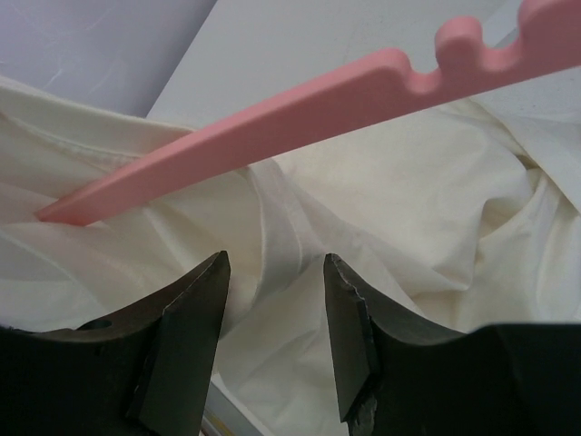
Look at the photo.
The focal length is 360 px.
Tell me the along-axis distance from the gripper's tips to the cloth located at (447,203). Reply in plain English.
Something like 3.6 in.
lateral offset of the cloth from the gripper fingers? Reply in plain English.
About 4.7 in right.
